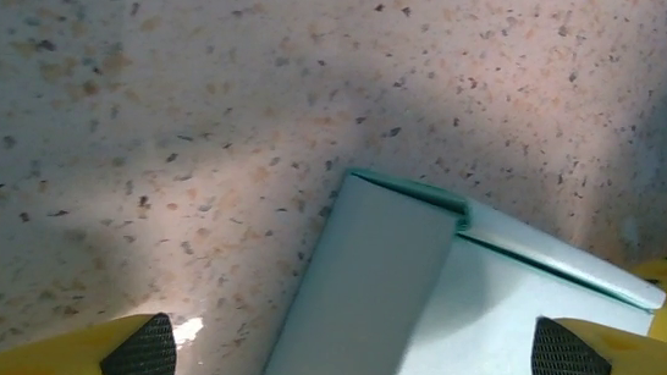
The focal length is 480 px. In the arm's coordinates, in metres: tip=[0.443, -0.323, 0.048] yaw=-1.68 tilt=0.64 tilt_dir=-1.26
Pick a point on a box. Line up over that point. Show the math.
Box: pixel (446, 337)
Going straight down, the gripper lands at: (354, 340)
Offset right in the picture: about 0.015 m
Offset up in the picture: about 0.001 m
Picture right, in the arm's axes = (cos(yaw), sin(yaw)) = (cos(-1.68), sin(-1.68)) = (-0.109, -0.994)
Picture up, in the arm's axes = (-sin(yaw), cos(yaw)) = (0.994, -0.109)
Move = offset right * picture right + offset up * picture up = 0.015 * (-0.109, -0.994) + 0.001 * (0.994, -0.109) = (-0.001, -0.015) m
Target = tip + move = (0.443, -0.323) + (-0.001, -0.015) = (0.442, -0.338) m
Distance to move = sqrt((-0.001)^2 + (-0.015)^2) = 0.015 m
Lined up already (within 0.02 m)? 0.015 < 0.02, so yes
